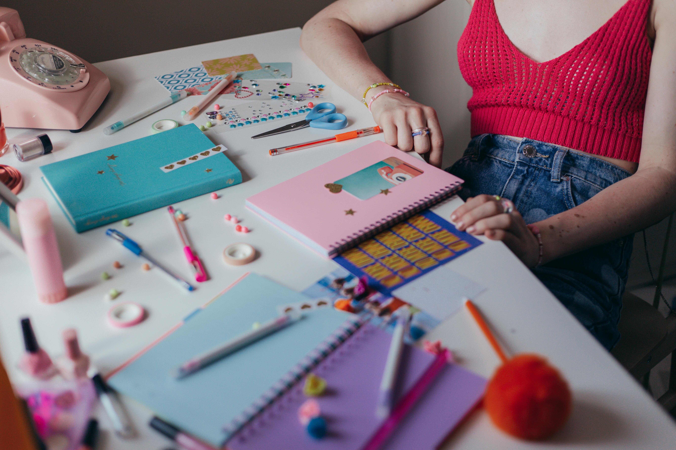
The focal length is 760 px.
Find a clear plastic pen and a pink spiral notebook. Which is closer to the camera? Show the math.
Clear plastic pen: at (327, 139), depth ~ 91.3 cm
Pink spiral notebook: at (353, 198), depth ~ 79.9 cm
Depths: 79.9 < 91.3
Answer: pink spiral notebook
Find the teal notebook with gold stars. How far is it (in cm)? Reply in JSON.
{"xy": [138, 176], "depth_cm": 82.8}
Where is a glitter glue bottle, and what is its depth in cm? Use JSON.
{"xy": [42, 249], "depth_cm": 66.4}
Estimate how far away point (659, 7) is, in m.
0.901
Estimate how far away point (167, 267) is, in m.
0.726
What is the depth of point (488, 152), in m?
1.022
